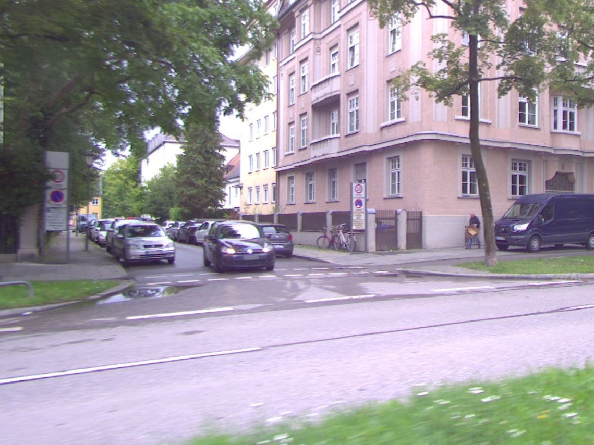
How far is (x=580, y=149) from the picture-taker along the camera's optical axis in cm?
2669

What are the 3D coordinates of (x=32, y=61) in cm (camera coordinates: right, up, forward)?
(-542, 321, 1143)

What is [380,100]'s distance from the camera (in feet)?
85.8

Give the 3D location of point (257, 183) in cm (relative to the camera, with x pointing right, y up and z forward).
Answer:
(-322, 317, 4449)

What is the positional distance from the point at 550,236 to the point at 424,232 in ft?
17.9

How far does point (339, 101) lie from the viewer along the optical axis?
2928cm

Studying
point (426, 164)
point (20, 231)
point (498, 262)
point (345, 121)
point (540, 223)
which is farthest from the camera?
point (345, 121)

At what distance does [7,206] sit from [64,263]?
2280mm

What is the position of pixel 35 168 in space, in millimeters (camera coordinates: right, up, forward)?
(-7697, 1580, 16555)

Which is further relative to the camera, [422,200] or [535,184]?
[535,184]

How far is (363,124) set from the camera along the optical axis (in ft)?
88.7

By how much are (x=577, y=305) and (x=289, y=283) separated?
6.04 metres

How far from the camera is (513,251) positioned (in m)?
19.3

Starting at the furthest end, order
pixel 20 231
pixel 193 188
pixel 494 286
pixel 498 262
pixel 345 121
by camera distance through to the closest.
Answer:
1. pixel 193 188
2. pixel 345 121
3. pixel 20 231
4. pixel 498 262
5. pixel 494 286

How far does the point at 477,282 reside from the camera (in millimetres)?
11556

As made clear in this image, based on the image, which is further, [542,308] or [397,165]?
[397,165]

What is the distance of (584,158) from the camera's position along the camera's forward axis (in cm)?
2719

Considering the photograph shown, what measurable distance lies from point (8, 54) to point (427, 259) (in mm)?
12878

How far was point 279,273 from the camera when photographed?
561 inches

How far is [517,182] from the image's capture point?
85.4ft

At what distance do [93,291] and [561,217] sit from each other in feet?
60.4

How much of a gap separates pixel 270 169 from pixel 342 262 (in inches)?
998
